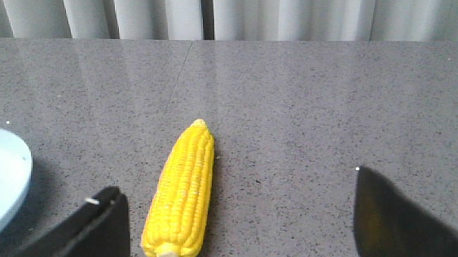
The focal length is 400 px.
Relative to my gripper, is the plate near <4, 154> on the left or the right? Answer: Left, that's it.
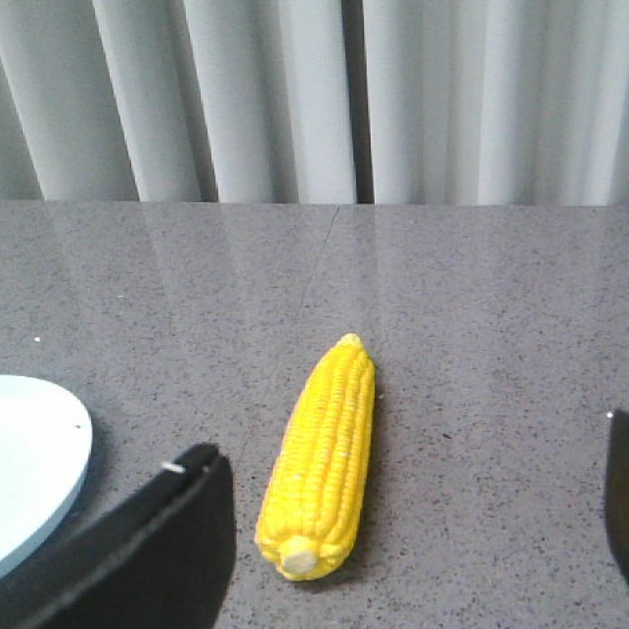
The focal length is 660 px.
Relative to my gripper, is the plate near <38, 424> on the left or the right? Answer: Left, that's it.
